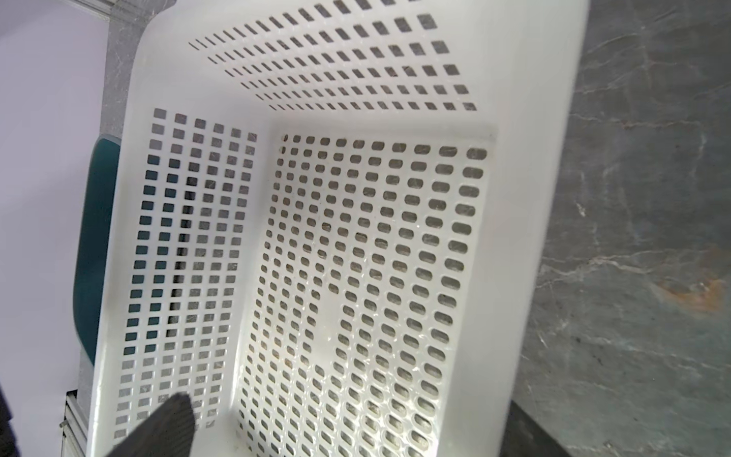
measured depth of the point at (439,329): 0.202 m.
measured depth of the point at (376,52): 0.148 m.
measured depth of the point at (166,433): 0.087 m.
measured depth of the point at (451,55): 0.134 m.
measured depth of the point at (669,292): 0.149 m.
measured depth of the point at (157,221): 0.231 m.
